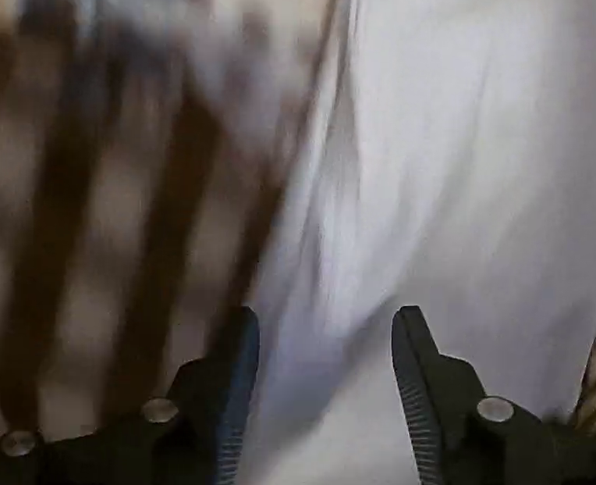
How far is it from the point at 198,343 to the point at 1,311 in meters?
0.057

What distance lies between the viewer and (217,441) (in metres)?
0.078

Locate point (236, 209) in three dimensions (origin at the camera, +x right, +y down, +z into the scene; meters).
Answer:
(-0.017, -0.009, 0.135)

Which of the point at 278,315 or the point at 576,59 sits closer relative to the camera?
the point at 278,315

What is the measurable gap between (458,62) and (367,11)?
0.055m

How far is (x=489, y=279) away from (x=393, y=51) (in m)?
0.115

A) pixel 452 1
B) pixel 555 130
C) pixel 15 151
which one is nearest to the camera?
pixel 15 151

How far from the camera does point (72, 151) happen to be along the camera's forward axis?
0.107m

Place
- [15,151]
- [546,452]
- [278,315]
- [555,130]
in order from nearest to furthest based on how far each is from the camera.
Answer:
[546,452], [15,151], [278,315], [555,130]

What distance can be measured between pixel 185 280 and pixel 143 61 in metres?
0.060

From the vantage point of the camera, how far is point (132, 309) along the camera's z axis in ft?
0.403

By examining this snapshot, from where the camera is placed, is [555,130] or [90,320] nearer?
[90,320]

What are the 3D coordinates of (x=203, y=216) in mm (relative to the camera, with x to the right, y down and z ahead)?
(-26, -7, 129)

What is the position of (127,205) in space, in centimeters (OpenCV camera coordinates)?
(-4.4, -0.9, 11.8)

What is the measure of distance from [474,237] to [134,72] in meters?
0.159

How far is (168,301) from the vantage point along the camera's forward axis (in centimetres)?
12.8

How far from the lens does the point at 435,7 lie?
180 mm

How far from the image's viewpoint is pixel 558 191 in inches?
9.38

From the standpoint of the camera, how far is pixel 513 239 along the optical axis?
21.9cm

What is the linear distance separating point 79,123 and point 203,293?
5.7 cm

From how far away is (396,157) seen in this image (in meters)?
0.171

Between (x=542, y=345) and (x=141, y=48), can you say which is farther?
(x=542, y=345)

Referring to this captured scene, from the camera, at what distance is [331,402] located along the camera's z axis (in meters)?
0.167
